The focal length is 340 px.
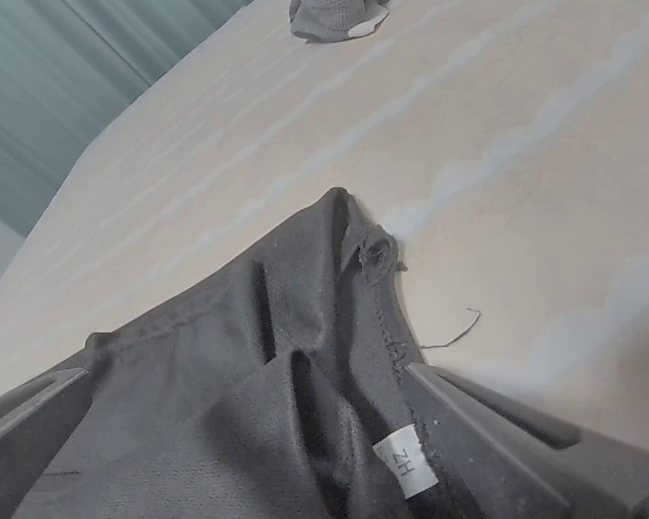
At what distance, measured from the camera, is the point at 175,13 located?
1138mm

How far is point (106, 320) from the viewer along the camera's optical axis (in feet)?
0.77

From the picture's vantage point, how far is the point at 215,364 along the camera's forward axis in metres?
0.14

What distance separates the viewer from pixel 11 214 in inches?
68.36

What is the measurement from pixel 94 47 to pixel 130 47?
7.13 inches

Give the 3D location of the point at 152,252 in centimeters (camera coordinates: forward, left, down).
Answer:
(25.7, 13.9, -0.3)

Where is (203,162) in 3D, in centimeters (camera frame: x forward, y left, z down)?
(30.2, 11.3, -9.2)

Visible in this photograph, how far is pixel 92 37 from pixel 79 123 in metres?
0.49

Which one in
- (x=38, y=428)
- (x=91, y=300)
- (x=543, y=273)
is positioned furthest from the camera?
(x=91, y=300)

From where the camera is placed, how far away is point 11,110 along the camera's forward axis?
4.019 feet

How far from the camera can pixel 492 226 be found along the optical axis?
0.12m

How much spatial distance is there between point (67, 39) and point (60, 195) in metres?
0.95

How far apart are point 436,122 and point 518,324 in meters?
0.11

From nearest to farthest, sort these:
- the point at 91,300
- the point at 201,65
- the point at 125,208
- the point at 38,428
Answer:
the point at 38,428 < the point at 91,300 < the point at 125,208 < the point at 201,65

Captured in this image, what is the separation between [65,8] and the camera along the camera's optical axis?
959 millimetres

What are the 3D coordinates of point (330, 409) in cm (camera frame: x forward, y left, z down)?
(10.9, -0.3, 4.8)

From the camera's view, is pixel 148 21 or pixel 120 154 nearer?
pixel 120 154

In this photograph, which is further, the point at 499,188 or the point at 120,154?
the point at 120,154

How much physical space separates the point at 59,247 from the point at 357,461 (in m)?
0.57

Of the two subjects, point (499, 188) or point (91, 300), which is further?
point (91, 300)

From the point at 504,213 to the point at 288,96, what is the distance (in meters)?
0.22

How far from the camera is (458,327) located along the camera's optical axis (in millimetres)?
113

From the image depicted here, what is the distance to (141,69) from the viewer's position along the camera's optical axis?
4.207ft
